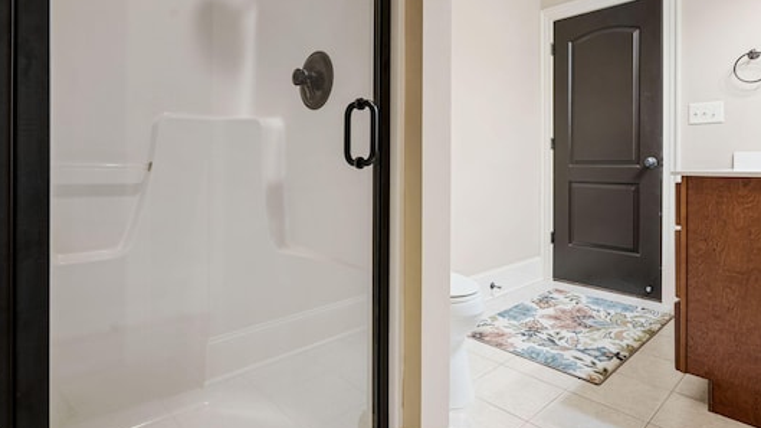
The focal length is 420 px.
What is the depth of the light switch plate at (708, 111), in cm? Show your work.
Edges: (688, 113), (724, 111)
Real size ≈ 20.3 cm
Size in the image = √((724 − 688)² + (113 − 111)²) = 36 px
Distance from the camera = focal length × real size / size in the image = 420 × 20.3 / 36 = 236.8 cm
